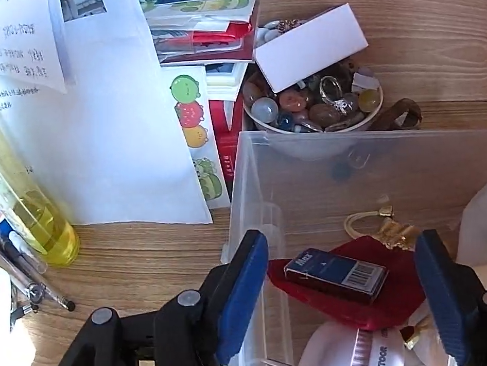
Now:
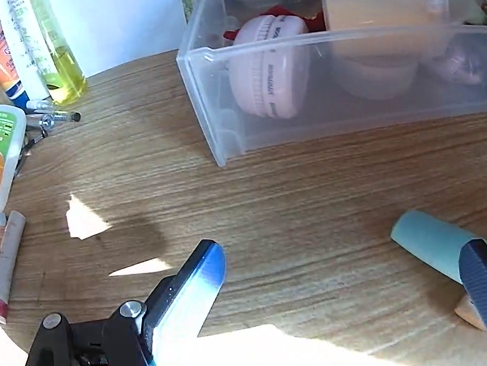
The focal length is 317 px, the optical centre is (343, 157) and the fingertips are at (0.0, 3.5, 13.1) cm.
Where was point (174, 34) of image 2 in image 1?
[189, 208]
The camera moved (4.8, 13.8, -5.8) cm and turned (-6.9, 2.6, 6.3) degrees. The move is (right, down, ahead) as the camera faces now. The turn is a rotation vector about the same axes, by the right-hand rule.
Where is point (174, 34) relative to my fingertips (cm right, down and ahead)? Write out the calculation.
Match in image 1: (189, 208)
Lens distortion: too large to triangulate
Depth by eye ≈ 25.4 cm
Right of the camera ≈ -16.0 cm
Down from the camera ≈ -11.6 cm
Offset = (right, down, depth) - fingertips = (-16.0, -11.6, 25.4) - (0.0, 3.5, 13.1) = (-16.0, -15.1, 12.3) cm
Would the fingertips close on that exact spot? no
